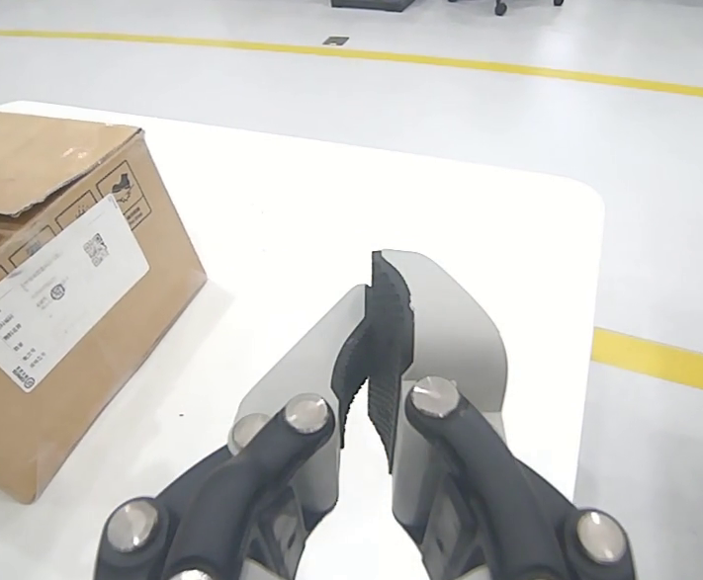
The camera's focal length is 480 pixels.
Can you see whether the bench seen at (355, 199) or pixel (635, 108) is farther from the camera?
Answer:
It's pixel (635, 108).
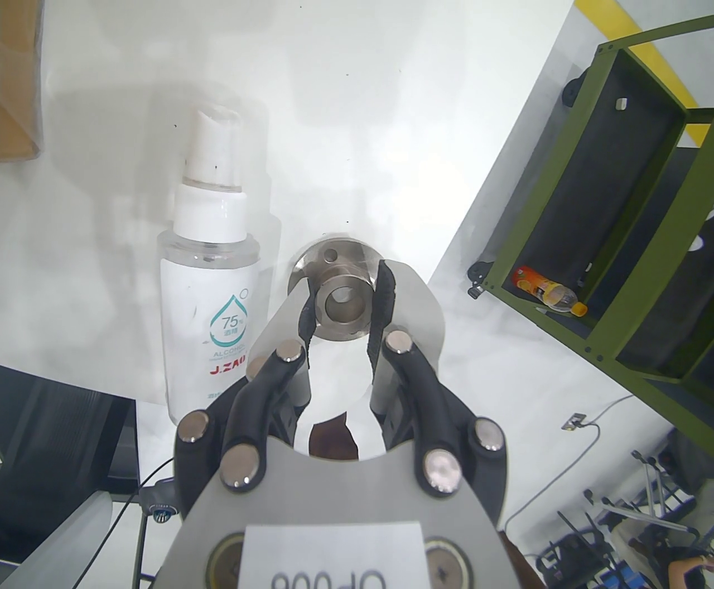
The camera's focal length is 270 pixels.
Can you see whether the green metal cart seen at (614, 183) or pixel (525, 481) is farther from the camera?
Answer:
It's pixel (525, 481).
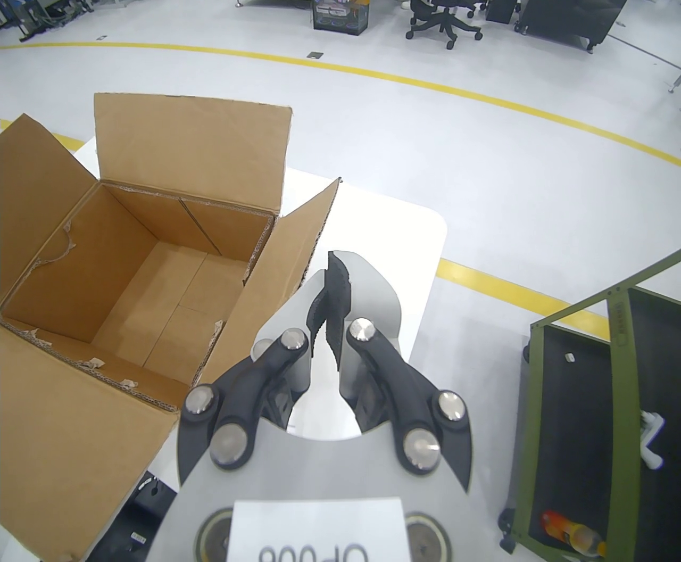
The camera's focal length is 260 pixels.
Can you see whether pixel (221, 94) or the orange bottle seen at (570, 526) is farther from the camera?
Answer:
It's pixel (221, 94).
